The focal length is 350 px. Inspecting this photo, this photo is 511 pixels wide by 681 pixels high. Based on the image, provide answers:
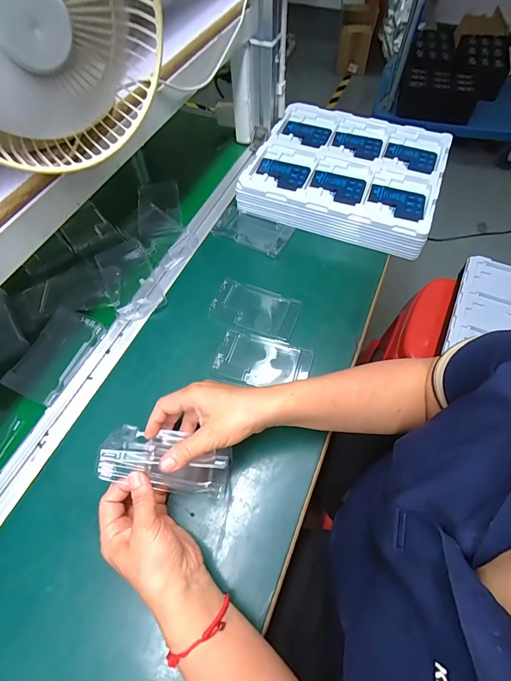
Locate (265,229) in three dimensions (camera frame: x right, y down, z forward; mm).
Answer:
(17, -201, 638)

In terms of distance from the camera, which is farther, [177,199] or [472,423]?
[177,199]

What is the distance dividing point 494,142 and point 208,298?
1.742m

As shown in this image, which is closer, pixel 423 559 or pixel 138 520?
pixel 423 559

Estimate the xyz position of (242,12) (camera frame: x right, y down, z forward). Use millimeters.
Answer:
(-21, -508, 547)

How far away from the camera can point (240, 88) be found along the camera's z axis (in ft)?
2.169

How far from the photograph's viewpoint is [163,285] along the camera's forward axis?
0.534 meters

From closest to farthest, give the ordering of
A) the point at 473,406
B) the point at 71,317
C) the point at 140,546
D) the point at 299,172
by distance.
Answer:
the point at 473,406 → the point at 140,546 → the point at 71,317 → the point at 299,172

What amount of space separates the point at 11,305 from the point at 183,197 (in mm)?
532

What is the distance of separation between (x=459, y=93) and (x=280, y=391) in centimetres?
185.8

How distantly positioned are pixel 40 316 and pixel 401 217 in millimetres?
565

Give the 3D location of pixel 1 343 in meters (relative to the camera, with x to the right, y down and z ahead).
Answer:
(-0.344, 0.004, 0.478)

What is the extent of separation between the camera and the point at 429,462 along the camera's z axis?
0.846 feet

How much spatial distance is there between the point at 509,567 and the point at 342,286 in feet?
1.385

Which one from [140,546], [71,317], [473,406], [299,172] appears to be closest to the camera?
[473,406]

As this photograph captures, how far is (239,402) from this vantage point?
352 millimetres

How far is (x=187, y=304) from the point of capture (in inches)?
20.69

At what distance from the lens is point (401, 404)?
1.273 feet

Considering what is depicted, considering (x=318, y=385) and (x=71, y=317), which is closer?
(x=318, y=385)

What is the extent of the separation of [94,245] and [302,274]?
0.339 metres

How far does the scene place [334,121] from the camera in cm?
68.8

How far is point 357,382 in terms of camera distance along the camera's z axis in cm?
38.6

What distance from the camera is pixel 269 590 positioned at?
0.354m
